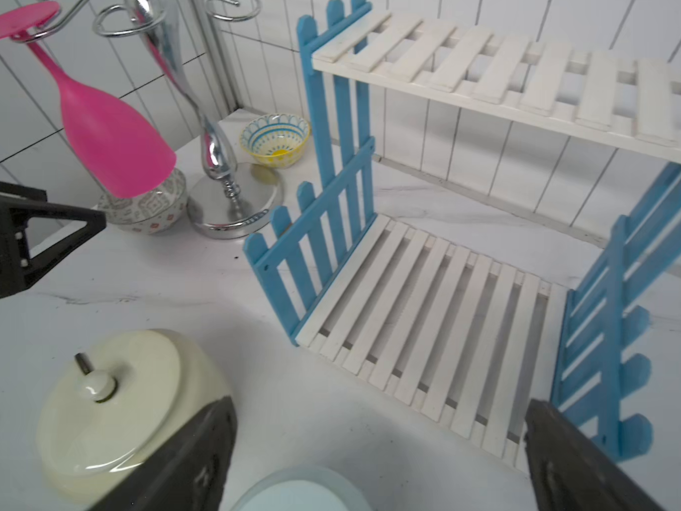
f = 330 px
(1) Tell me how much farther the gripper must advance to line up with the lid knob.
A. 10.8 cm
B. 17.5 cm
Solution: A. 10.8 cm
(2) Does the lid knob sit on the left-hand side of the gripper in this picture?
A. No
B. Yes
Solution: B. Yes
